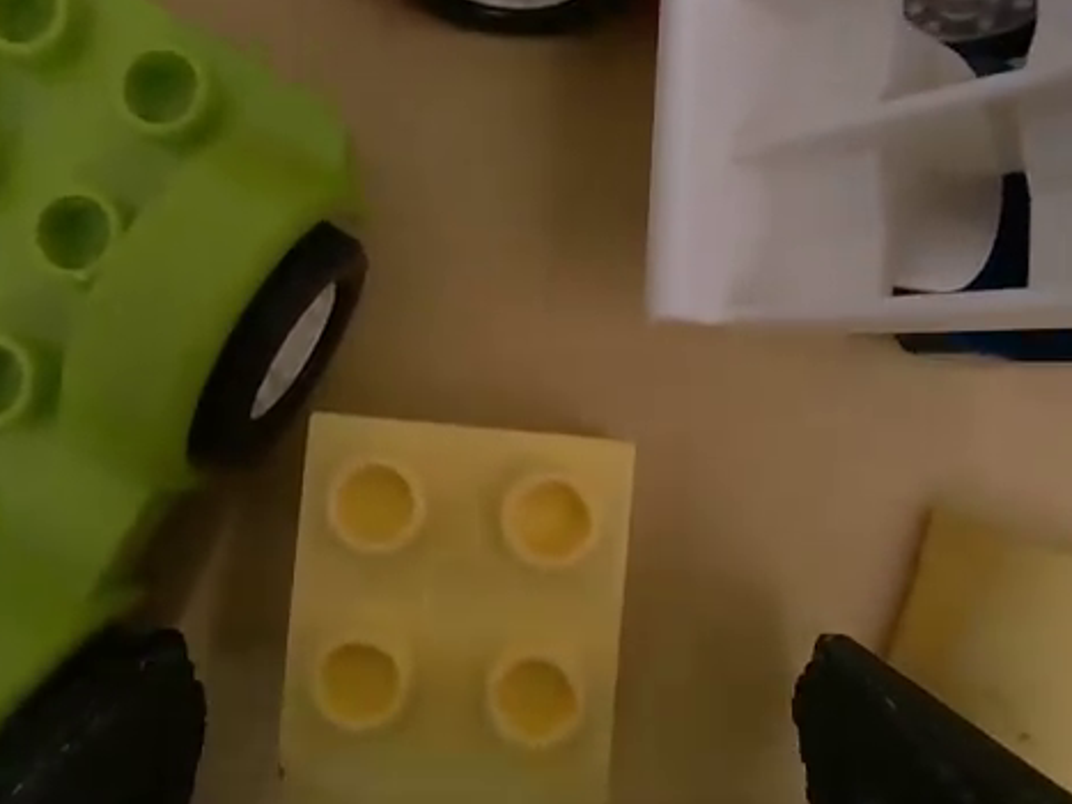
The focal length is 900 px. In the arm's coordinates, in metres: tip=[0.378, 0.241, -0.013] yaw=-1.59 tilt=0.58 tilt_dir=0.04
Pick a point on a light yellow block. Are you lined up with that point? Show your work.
Light yellow block: at (457, 596)
Spot straight below the gripper: (495, 683)
Offset right in the picture ≈ -0.003 m
Offset up in the picture ≈ 0.011 m
Picture right, in the arm's axes = (cos(yaw), sin(yaw)) = (cos(-1.59), sin(-1.59)) = (-0.019, -1.000)
Picture up, in the arm's axes = (-sin(yaw), cos(yaw)) = (1.000, -0.019)
Move = offset right × picture right + offset up × picture up = -0.003 × (-0.019, -1.000) + 0.011 × (1.000, -0.019) = (0.011, 0.003) m
Target = tip + move = (0.378, 0.241) + (0.011, 0.003) = (0.389, 0.244) m
Distance to move = √(0.011² + 0.003²) = 0.011 m
Lined up (within 0.02 m)? 0.011 < 0.02, so yes
